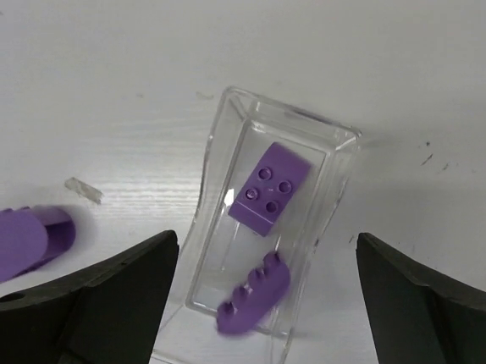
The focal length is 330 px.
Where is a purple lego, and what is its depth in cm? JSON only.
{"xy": [281, 170], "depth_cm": 22.2}
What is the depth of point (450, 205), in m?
0.24
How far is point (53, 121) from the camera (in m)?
0.25
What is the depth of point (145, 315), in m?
0.12
